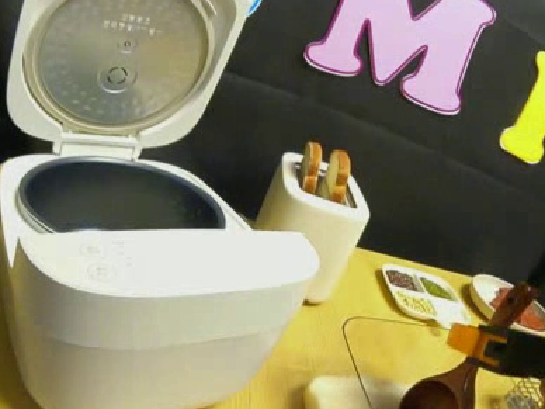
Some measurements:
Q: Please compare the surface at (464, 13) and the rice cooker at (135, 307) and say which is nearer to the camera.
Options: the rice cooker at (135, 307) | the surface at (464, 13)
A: the rice cooker at (135, 307)
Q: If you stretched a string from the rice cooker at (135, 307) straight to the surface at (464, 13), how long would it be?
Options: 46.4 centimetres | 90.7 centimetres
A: 90.7 centimetres
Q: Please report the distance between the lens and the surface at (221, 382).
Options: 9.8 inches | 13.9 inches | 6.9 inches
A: 13.9 inches
